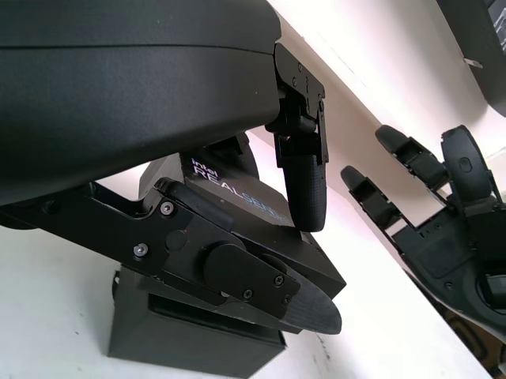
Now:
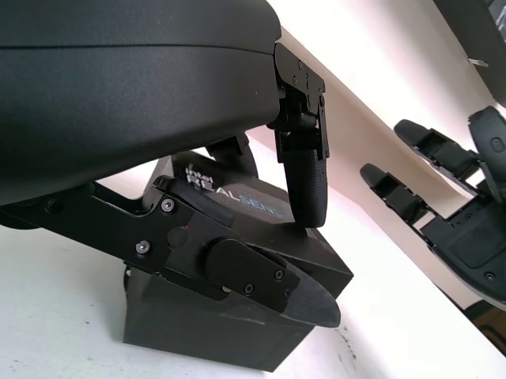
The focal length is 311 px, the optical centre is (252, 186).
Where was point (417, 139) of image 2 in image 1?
[396, 146]
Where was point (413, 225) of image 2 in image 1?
[385, 231]
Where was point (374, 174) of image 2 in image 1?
[354, 177]
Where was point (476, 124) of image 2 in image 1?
[448, 142]
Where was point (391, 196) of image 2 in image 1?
[368, 201]
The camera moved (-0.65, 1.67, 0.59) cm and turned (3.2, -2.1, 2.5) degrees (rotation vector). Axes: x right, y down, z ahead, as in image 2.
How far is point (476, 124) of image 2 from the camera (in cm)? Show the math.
In image 1: (448, 142)
Lens distortion: small
With the camera's turn undone = (448, 142) rotated by (-3.2, 2.1, -2.5) degrees = (461, 150)
Disparity in y = 150 - 124 = 26 px
Pixels from centre = 150 - 186 = -36 px
Depth = (focal length · move down - pixels from centre · move ahead) / disparity = (311 · 1.67 - (-36) · 0.59) / 26 = (519.37 - (-21.24)) / 26 = 540.61 / 26 = 20.8 cm
